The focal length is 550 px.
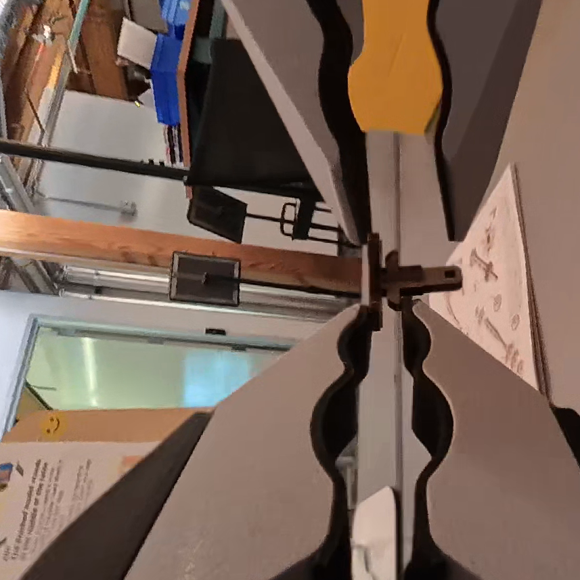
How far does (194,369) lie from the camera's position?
479.5 centimetres

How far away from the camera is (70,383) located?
508.1 centimetres

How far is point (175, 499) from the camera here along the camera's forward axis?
0.080m

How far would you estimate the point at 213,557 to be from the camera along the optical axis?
0.070m
